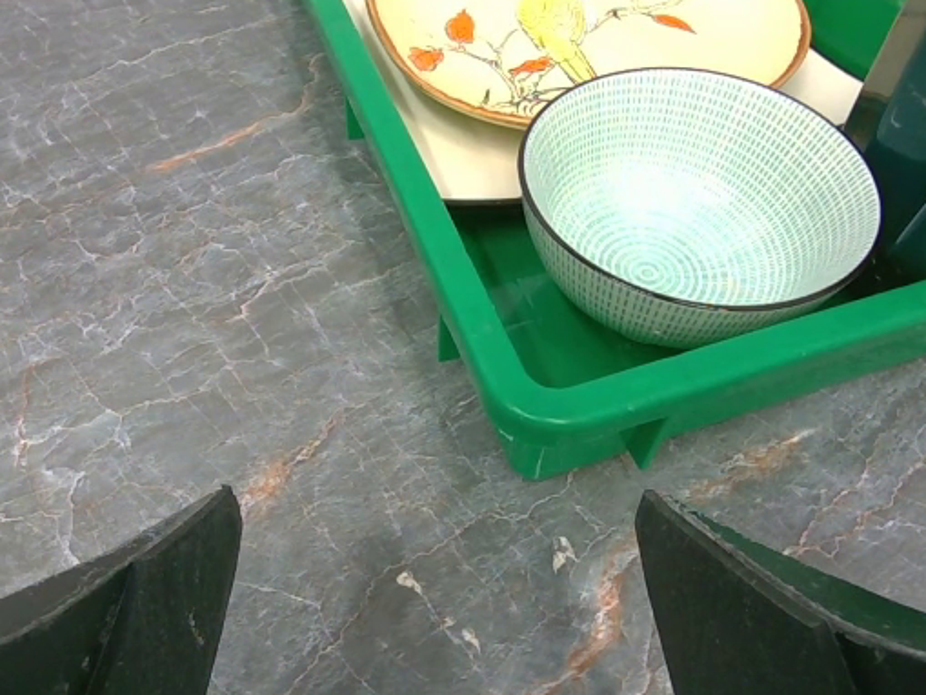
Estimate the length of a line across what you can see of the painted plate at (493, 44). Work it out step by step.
True size ≈ 17.9 cm
Opposite edges: (386, 50), (806, 50)
Size in pixels = 806 - 386 = 420 px
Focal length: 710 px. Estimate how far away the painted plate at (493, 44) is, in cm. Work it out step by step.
Distance = focal length * true size / size in pixels = 710 * 17.9 / 420 = 30.3 cm
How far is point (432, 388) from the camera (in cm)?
25.1
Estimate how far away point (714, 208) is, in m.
0.26
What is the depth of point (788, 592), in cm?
9.2
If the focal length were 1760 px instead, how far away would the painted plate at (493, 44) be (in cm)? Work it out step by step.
Distance = focal length * true size / size in pixels = 1760 * 17.9 / 420 = 75.0 cm
